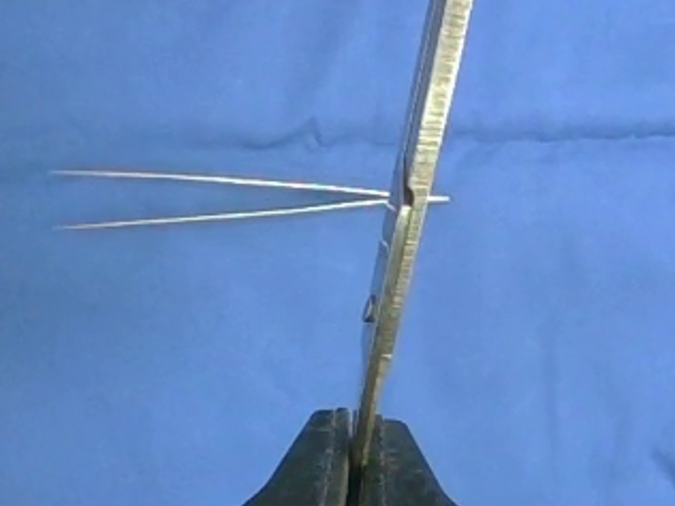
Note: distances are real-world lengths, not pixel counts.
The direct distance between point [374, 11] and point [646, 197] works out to 12.7 centimeters.
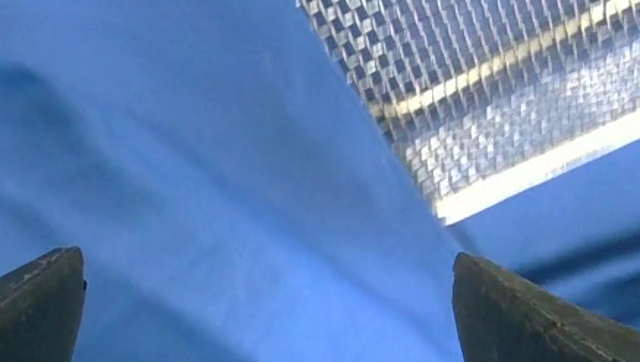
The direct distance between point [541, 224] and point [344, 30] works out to 11.9 centimeters.
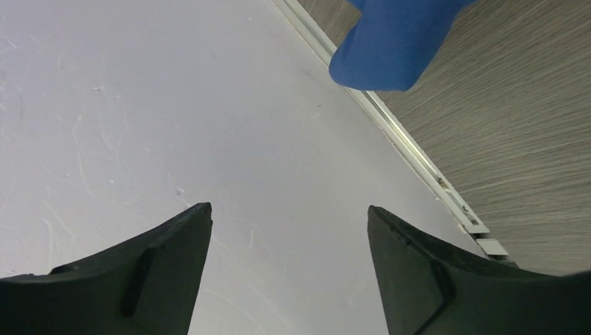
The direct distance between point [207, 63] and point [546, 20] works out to 26.9 centimeters.
